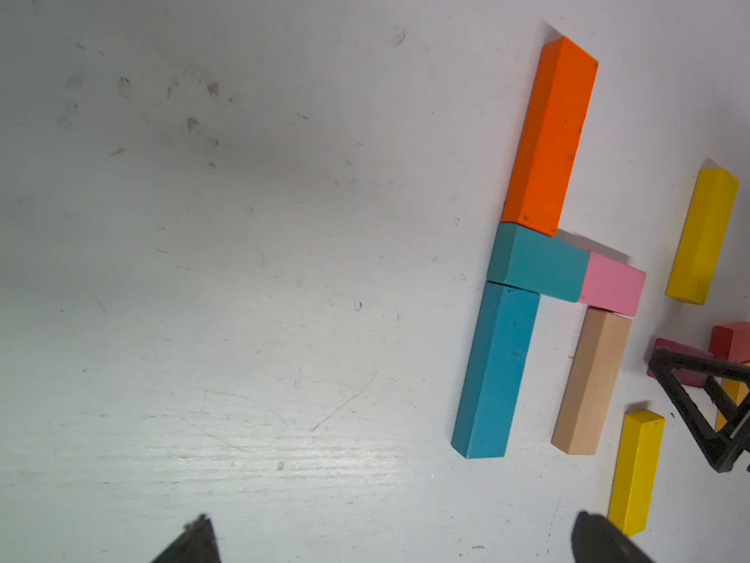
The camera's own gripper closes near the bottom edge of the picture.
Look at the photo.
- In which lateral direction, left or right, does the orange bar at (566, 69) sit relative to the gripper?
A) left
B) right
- B
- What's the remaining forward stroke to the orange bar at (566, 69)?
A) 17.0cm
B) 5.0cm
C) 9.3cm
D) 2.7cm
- A
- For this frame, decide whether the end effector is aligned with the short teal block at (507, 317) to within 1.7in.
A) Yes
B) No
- B
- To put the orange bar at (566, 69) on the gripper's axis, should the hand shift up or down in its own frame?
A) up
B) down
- A
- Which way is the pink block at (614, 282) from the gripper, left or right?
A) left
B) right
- B
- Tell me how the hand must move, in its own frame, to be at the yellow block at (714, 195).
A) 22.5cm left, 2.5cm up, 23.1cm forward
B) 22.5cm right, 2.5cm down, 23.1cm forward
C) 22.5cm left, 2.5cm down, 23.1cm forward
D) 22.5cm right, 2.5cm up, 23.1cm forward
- D
